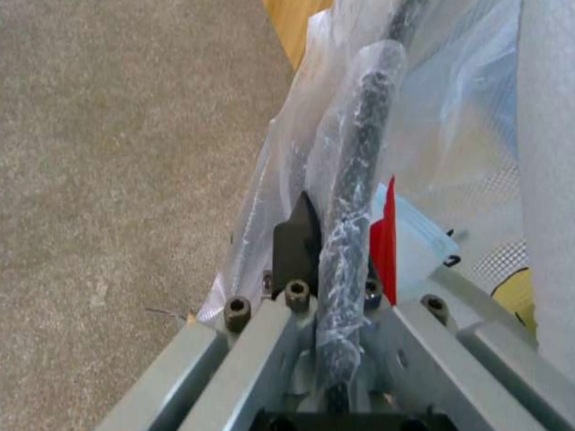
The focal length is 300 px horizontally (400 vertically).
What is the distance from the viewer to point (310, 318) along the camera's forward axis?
96 millimetres

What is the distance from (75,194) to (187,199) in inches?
5.44

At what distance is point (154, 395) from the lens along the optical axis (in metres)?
0.07

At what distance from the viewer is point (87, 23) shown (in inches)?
18.93

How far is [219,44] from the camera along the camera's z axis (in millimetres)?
567

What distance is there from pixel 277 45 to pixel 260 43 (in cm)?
3.7

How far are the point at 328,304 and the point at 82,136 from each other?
0.45 meters

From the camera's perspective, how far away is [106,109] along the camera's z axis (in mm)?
438

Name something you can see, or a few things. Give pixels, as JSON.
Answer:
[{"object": "blue mask", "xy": [414, 245]}, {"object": "red scrap", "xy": [384, 250]}, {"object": "yellow wrapper", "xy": [513, 296]}]

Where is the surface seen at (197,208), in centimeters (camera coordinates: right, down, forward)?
(-13.2, -0.8, 43.4)

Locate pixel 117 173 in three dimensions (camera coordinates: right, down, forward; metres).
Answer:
(-0.235, -0.043, 0.410)

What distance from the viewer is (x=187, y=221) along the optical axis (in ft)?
1.39

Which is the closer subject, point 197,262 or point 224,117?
point 197,262

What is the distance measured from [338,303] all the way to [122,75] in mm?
503

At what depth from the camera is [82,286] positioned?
0.35 m

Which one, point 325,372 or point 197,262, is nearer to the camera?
point 325,372

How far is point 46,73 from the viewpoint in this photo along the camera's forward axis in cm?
42.5
